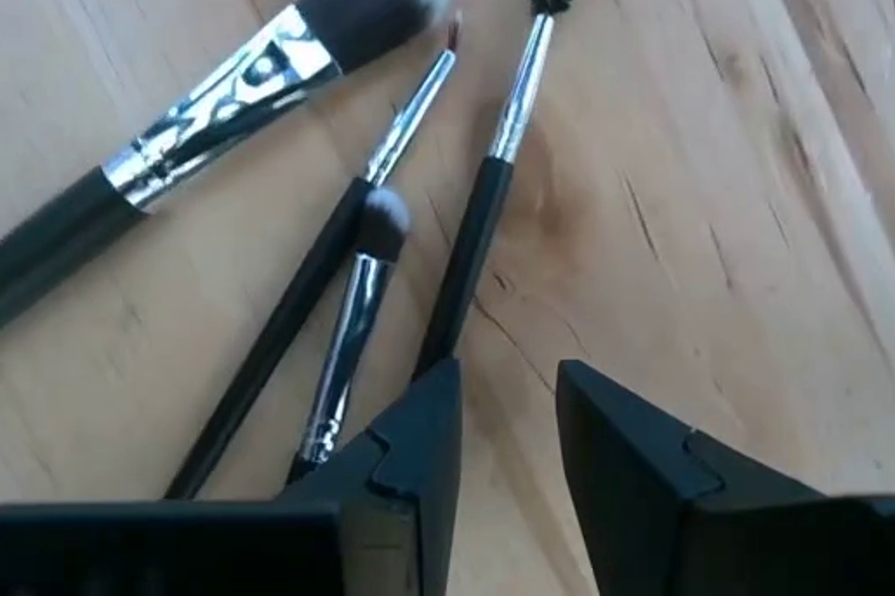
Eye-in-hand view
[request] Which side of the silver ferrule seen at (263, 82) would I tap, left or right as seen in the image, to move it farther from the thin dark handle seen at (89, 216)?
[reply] Left.
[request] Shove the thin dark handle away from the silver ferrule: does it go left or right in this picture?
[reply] Left.
